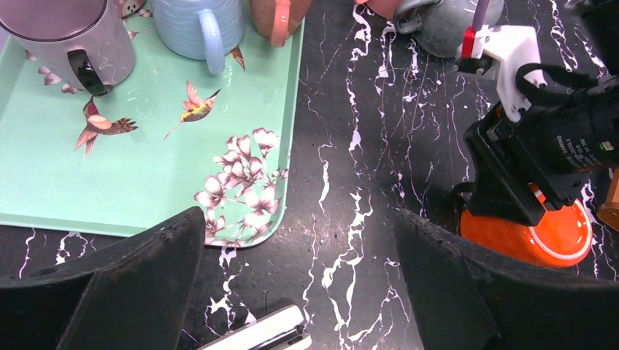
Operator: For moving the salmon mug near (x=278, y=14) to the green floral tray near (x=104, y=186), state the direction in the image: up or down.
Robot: down
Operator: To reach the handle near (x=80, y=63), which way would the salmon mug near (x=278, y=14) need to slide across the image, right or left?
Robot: left
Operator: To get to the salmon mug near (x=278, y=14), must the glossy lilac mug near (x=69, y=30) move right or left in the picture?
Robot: right
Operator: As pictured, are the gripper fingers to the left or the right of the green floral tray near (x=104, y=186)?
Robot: right
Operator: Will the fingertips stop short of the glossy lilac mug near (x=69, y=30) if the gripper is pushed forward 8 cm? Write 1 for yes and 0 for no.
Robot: 1
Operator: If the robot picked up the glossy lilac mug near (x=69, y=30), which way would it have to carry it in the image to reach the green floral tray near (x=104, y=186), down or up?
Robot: down
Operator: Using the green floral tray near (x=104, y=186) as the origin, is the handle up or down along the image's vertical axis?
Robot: up
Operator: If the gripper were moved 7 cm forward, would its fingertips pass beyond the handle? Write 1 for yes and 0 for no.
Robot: 0
